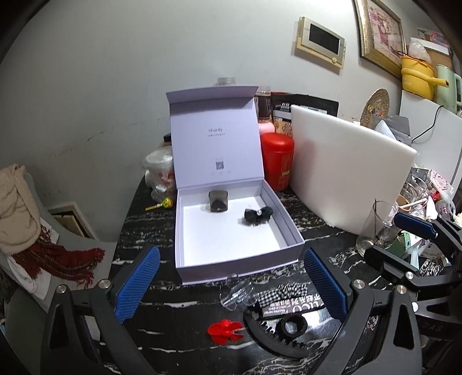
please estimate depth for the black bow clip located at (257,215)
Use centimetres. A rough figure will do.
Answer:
Looks like 39 cm.
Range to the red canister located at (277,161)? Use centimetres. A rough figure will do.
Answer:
44 cm or so.
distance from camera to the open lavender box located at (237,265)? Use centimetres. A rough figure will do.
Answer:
28 cm or so.
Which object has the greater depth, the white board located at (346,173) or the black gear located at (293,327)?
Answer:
It would be the white board.
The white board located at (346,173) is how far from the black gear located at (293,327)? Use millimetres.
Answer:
The distance is about 316 mm.
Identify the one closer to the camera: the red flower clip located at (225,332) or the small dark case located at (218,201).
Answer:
Closer: the red flower clip
